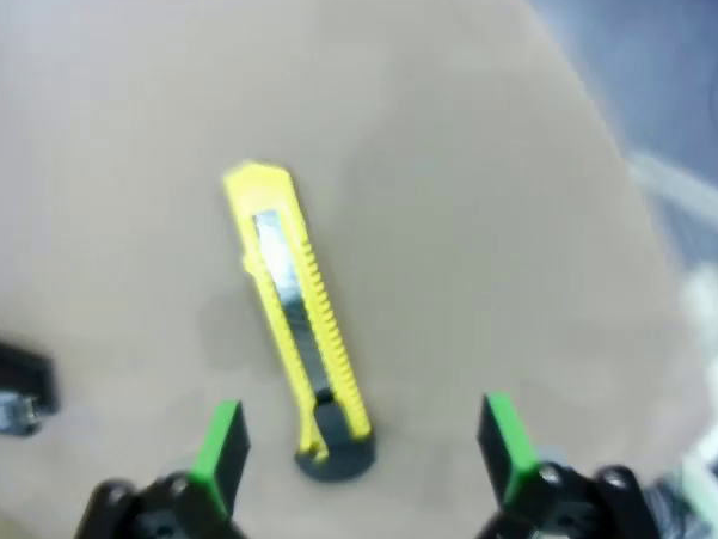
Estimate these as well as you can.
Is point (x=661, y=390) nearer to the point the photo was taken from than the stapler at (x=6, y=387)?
No
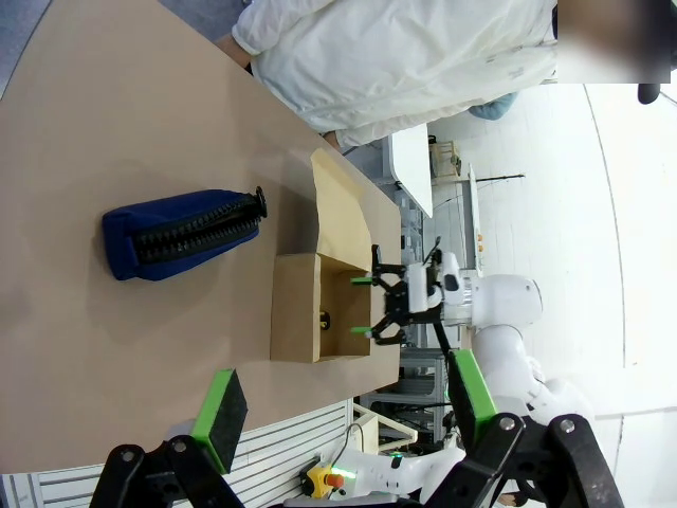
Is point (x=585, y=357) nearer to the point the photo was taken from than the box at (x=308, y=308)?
No
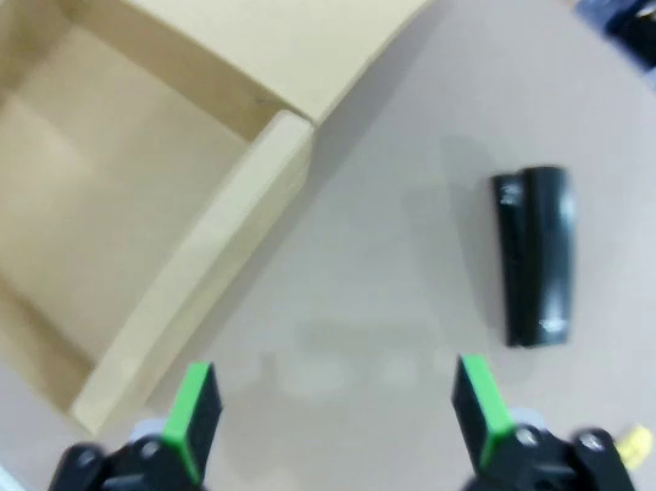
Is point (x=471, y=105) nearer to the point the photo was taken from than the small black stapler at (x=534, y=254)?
No
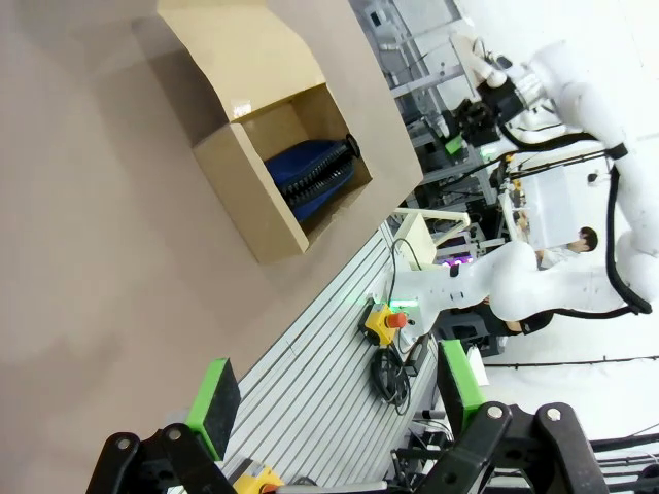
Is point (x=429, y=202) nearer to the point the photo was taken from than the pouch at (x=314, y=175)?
No
